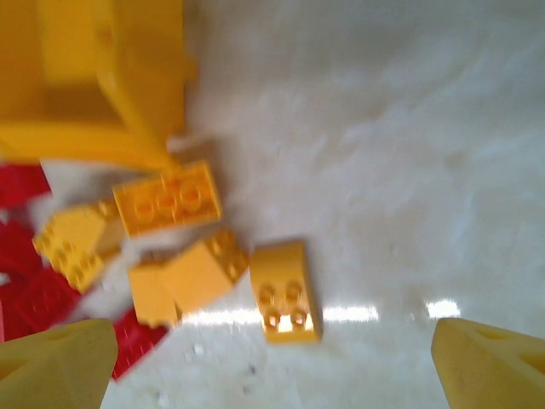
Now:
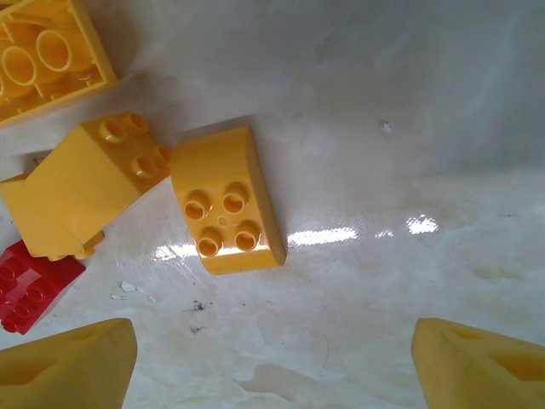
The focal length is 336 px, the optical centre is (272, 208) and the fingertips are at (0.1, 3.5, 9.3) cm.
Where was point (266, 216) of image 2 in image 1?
[311, 305]
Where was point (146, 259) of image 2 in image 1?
[217, 330]
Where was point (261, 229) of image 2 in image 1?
[308, 315]
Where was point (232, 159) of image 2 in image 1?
[292, 265]
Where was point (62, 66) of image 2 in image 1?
[194, 205]
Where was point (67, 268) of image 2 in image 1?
[158, 334]
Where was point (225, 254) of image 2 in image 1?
[282, 332]
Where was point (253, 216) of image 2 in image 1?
[303, 305]
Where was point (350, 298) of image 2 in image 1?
[370, 371]
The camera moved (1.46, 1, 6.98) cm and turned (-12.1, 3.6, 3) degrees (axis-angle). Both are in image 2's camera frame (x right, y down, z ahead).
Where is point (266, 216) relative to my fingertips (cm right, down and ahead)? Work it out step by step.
In image 1: (311, 305)
Lens distortion: small
With the camera's turn undone = (311, 305) rotated by (12.1, -3.6, -3) degrees = (292, 230)
Disparity in x = 292 − 266 = 26 px
Pixels from centre = 292 − 272 = 20 px
Depth = (focal length × move right − pixels from centre × move ahead) / disparity = (336 × 1.46 − 20 × 6.98) / 26 = (490.56 − 139.6) / 26 = 350.96 / 26 = 13.5 cm
Right of the camera = (x − centre x) × depth / focal length = (266 − 272) × 13.5 / 336 = -0.2 cm
Down from the camera = (y − centre y) × depth / focal length = (216 − 208) × 13.5 / 336 = 0.3 cm
Offset = (right, down, depth) − fingertips = (-0.2, 0.3, 13.5) − (0.1, 3.5, 9.3) = (-0.3, -3.2, 4.2) cm
Would the fingertips close on that exact spot? no
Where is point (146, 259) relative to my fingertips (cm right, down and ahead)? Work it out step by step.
In image 1: (217, 330)
Lens distortion: small
With the camera's turn undone = (217, 330) rotated by (12.1, -3.6, -3) degrees = (203, 258)
Disparity in x = 203 − 146 = 57 px
Pixels from centre = 203 − 272 = -69 px
Depth = (focal length × move right − pixels from centre × move ahead) / disparity = (336 × 1.46 − (-69) × 6.98) / 57 = (490.56 − (-481.62)) / 57 = 972.18 / 57 = 17.1 cm
Right of the camera = (x − centre x) × depth / focal length = (146 − 272) × 17.1 / 336 = -6.4 cm
Down from the camera = (y − centre y) × depth / focal length = (259 − 208) × 17.1 / 336 = 2.6 cm
Offset = (right, down, depth) − fingertips = (-6.4, 2.6, 17.1) − (0.1, 3.5, 9.3) = (-6.5, -0.9, 7.8) cm
Would the fingertips close on that exact spot? no
